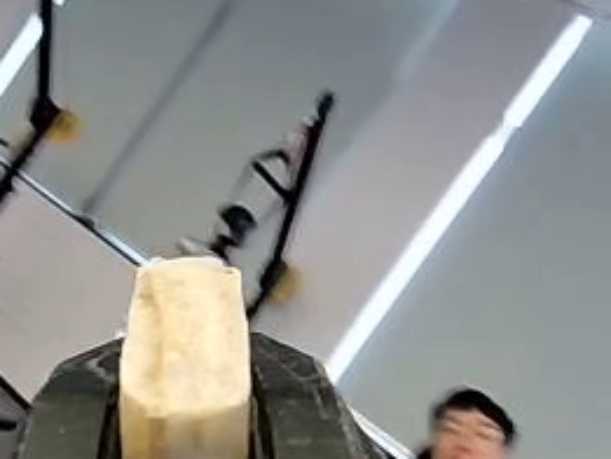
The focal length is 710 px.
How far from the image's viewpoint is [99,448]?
6.7 cm

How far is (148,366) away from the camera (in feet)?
0.238

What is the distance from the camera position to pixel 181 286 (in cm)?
8.5

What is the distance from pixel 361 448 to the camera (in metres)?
0.070

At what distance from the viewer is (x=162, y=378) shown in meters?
0.071
